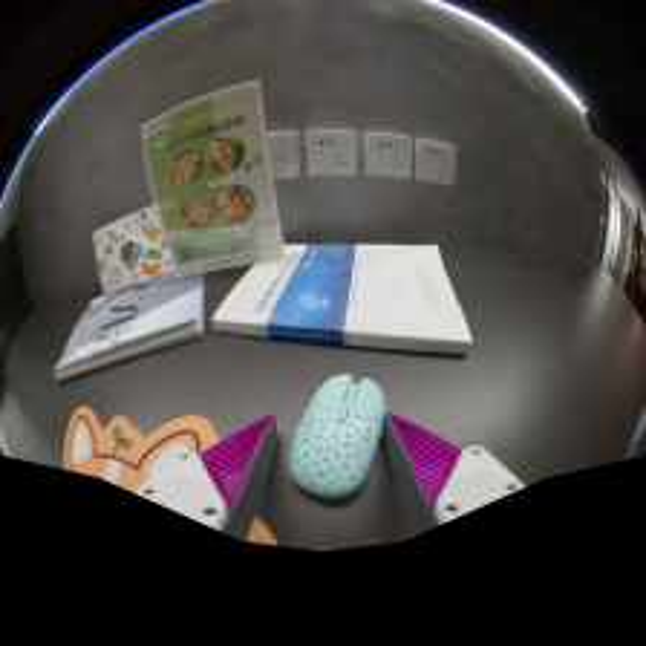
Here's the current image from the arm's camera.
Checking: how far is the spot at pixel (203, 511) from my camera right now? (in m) ~0.060 m
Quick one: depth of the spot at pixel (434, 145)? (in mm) ~357 mm
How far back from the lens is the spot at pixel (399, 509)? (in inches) ~5.4 in
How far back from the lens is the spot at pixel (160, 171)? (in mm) ~287 mm
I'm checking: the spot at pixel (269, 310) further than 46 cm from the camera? no
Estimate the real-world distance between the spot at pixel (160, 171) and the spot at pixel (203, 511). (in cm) ~44.7 cm
